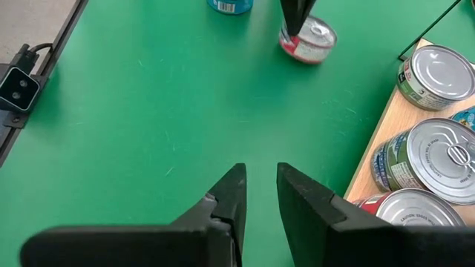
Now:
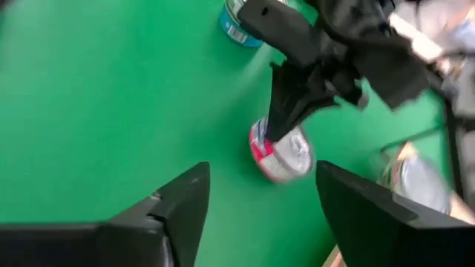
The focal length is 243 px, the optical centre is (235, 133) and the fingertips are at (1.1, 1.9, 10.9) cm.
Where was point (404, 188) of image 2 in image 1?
[418, 77]
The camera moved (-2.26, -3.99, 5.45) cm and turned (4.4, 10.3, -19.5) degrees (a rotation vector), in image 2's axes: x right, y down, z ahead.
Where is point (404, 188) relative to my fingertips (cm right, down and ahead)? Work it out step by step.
Match in image 1: (418, 77)
Lens distortion: small
With the camera's turn undone = (418, 77) rotated by (-4.4, -10.3, 19.5) degrees = (361, 151)
Parallax in x = 361 - 404 = -43 px
Pixels from centre = 361 - 235 = 126 px
Depth = (focal length * move right - pixels from centre * move ahead) / parallax = (243 * (-2.26) - 126 * 5.45) / (-43) = (-549.18 - 686.7) / (-43) = -1235.88 / (-43) = 28.7 cm
Right of the camera ≈ 20.2 cm
Down from the camera ≈ 6.6 cm
From the fingertips = (right, down, depth) - fingertips = (20.2, 6.6, 28.7) - (1.1, 1.9, 10.9) = (19.1, 4.7, 17.8) cm
If I closed now, would that point be between the fingertips? no
